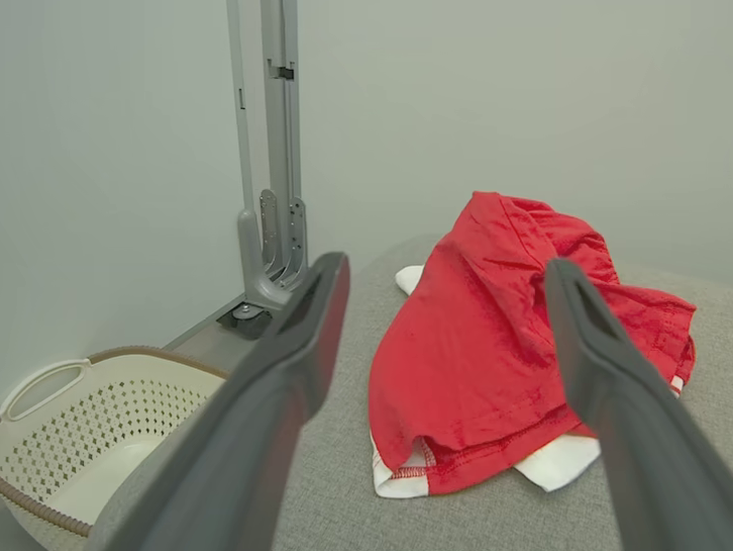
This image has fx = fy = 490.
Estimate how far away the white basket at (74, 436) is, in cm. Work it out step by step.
Physical size ≈ 24.3 cm
Endpoints: (13, 513), (145, 348)
Size in the image = √((145 − 13)² + (513 − 348)²) = 211 px
Distance from the camera = focal length × physical size ÷ size in the image = 490 × 24.3 ÷ 211 = 56.4 cm
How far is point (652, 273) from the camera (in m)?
0.516
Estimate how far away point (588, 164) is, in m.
0.763
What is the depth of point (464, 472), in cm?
26.6
